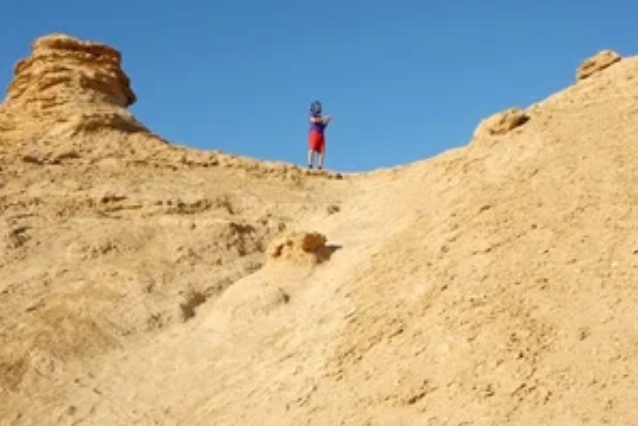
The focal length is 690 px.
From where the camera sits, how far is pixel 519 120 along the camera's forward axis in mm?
10050

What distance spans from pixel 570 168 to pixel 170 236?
697cm

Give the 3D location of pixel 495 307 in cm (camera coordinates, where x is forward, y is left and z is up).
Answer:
(671, -172, -92)

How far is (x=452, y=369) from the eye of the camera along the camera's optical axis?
20.6ft

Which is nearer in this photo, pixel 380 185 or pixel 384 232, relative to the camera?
pixel 384 232

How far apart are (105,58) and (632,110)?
48.3 feet

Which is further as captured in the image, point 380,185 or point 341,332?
point 380,185

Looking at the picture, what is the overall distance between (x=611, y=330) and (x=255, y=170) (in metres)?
11.5

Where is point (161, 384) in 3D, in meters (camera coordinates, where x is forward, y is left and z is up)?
(8.73, 2.01, -2.19)

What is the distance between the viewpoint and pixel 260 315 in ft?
31.0

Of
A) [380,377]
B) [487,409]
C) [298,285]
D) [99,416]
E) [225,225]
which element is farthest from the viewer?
[225,225]

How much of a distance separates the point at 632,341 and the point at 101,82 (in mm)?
16333

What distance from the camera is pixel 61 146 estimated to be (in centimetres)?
1621

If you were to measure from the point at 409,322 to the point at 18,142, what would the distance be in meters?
13.5

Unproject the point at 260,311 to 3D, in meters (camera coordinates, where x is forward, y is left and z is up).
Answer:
(9.50, 0.81, -1.37)

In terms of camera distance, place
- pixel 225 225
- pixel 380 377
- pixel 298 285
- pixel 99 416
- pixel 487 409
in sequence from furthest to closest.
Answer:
1. pixel 225 225
2. pixel 298 285
3. pixel 99 416
4. pixel 380 377
5. pixel 487 409

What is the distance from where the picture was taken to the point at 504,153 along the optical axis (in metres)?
9.45

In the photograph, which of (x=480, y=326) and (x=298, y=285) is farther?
(x=298, y=285)

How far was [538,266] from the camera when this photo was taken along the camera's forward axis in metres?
6.96

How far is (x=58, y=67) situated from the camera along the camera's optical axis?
722 inches

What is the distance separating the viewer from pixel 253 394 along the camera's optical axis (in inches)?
305

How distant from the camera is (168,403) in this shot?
8316 mm

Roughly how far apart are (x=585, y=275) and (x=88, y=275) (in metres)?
7.73
